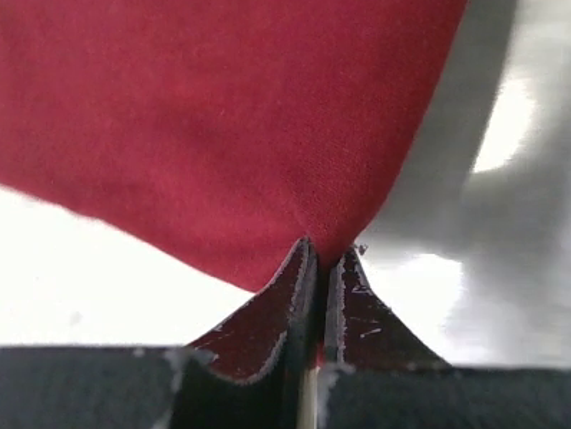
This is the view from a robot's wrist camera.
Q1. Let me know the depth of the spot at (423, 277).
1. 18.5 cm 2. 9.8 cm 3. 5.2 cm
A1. 1

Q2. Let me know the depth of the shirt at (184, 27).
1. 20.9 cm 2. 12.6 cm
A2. 1

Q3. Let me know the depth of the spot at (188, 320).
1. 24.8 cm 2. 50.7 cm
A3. 1

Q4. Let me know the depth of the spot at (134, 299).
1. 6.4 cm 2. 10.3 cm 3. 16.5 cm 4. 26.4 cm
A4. 4

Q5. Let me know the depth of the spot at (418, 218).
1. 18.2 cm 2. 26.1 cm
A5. 1

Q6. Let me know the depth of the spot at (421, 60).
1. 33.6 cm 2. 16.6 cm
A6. 2

